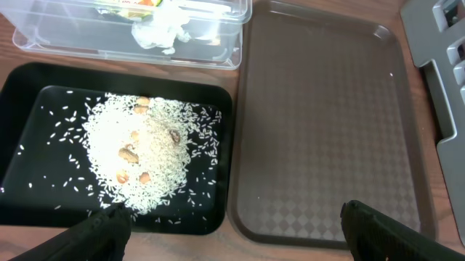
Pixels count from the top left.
On which side, left or right, of the fingers is the black tray at (34,90)? Answer: left
Tell me the along-axis distance from the gripper's tips to the black tray at (34,90). Measure in cm. A rough figure will do. Answer: 23cm
